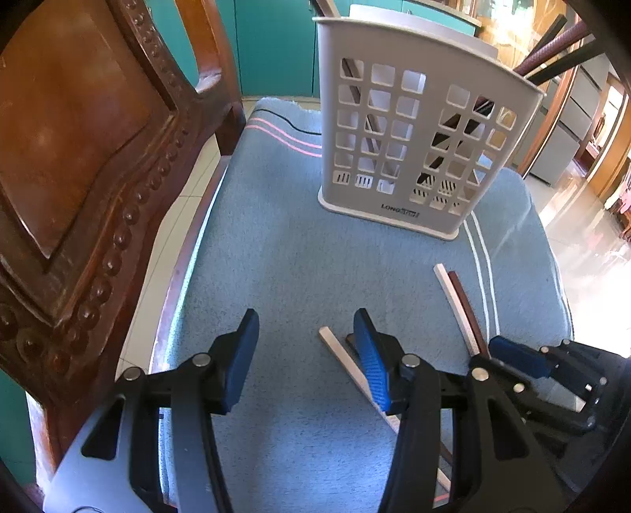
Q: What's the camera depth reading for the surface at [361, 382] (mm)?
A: 132 mm
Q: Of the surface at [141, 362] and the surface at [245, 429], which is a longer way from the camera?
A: the surface at [141, 362]
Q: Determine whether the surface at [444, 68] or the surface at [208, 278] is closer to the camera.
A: the surface at [444, 68]
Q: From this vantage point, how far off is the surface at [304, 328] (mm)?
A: 150 mm
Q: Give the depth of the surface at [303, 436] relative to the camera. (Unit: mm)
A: 113 mm
